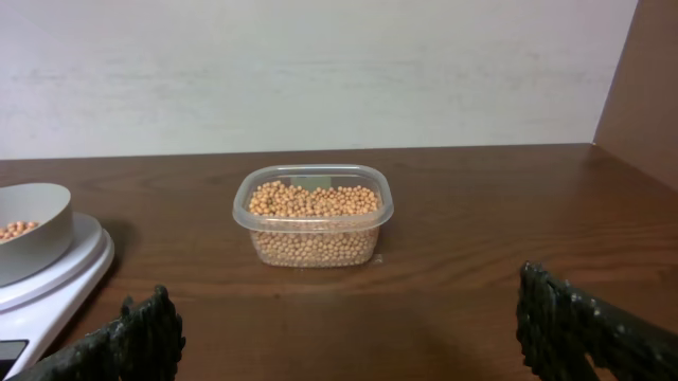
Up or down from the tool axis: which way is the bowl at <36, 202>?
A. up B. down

B

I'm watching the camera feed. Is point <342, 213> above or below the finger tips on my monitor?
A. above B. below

A

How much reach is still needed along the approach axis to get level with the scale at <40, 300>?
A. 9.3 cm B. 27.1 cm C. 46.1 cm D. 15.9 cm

D

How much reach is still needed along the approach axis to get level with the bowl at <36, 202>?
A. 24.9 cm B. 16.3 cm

A

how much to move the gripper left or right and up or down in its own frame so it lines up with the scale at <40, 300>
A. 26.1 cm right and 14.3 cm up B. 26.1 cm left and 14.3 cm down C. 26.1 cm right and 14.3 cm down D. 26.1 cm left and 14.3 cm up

B

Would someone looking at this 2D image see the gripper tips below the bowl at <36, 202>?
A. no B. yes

B

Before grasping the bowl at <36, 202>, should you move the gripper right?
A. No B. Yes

A

